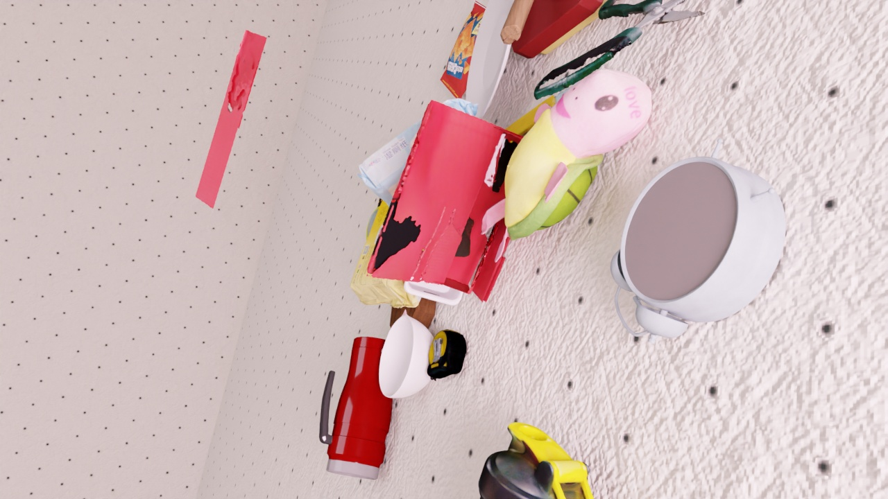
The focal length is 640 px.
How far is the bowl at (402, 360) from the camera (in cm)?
89.3
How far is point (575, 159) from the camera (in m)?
0.617
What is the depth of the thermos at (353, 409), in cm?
95.6
